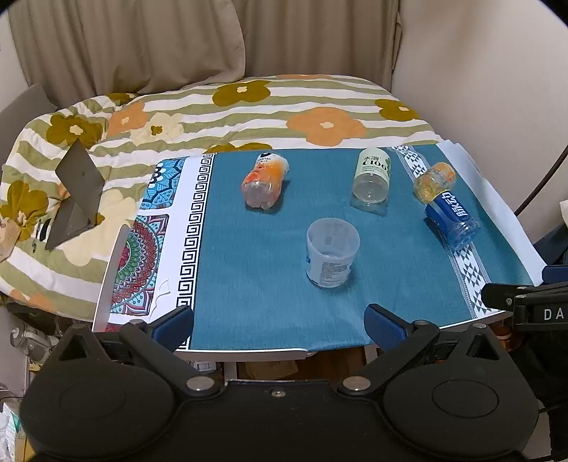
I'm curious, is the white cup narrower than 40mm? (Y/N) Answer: N
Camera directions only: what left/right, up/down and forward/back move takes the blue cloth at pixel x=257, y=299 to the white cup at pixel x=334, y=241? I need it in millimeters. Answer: 96mm to the right, 75mm up and 23mm back
